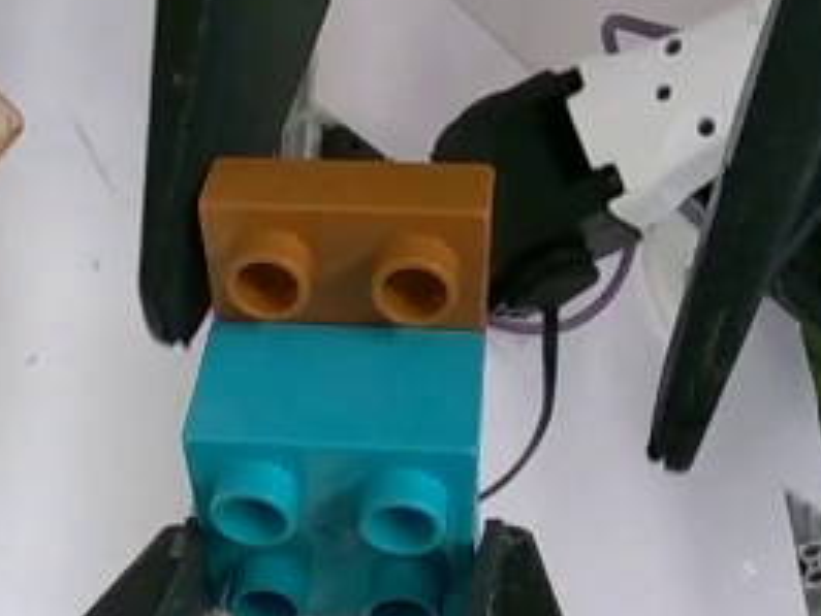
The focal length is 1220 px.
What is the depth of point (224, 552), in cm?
14.1
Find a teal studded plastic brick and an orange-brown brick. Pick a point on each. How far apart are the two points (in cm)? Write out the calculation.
Teal studded plastic brick: at (333, 438), depth ≈ 12.9 cm
Orange-brown brick: at (311, 242), depth ≈ 13.4 cm
Offset in the image plane ≈ 2.2 cm
Depth offset = 13.4 - 12.9 = 0.5 cm
Total distance = √(offset in the image plane² + depth offset²) = √(2.2² + 0.5²) = 2.3 cm
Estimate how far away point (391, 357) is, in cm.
13.6
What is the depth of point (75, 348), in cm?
46.6
